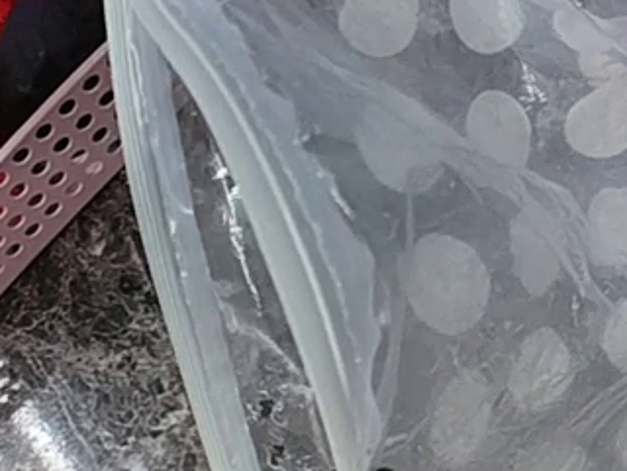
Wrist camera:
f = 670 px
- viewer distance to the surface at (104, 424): 307 mm
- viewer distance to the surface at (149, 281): 323 mm
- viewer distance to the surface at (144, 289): 322 mm
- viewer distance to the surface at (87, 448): 306 mm
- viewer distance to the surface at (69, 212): 331 mm
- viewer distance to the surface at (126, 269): 327 mm
